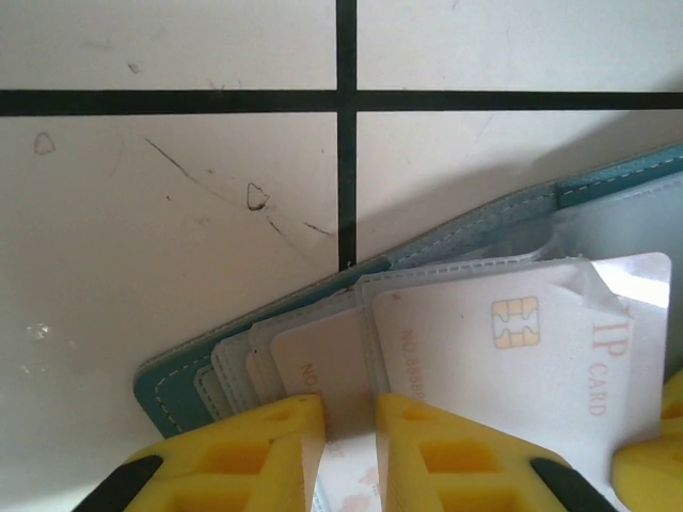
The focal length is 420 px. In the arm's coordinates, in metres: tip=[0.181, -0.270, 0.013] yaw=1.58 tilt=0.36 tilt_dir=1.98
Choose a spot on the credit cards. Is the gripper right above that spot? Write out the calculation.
Credit cards: at (512, 363)
Going straight down, the gripper lands at: (345, 412)
Offset right in the picture ≈ 0.032 m
Offset up in the picture ≈ 0.014 m
Picture right, in the arm's axes = (cos(yaw), sin(yaw)) = (cos(1.58), sin(1.58)) = (-0.009, 1.000)
Picture up, in the arm's axes = (-sin(yaw), cos(yaw)) = (-1.000, -0.009)
Move = offset right · picture right + offset up · picture up = 0.032 · (-0.009, 1.000) + 0.014 · (-1.000, -0.009) = (-0.014, 0.032) m
New position = tip + move = (0.181, -0.270) + (-0.014, 0.032) = (0.167, -0.238) m
Length of the move = √((-0.014)² + 0.032²) = 0.035 m
Lined up (within 0.02 m)? 0.035 ≥ 0.02, so no
